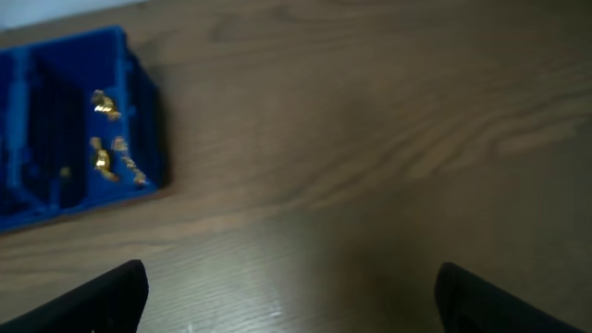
**Question:** teleop check: sideways distance from claw to the blue tray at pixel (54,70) (inches)? Number only. Use signs: + is right.
**Answer:** -10.4

**Question:** Estimate the camera's range to the blue tray. Answer in inches. Number only.
**Answer:** 12.8

**Question:** Up or down in my own frame, to aim at the blue tray?
**Answer:** up

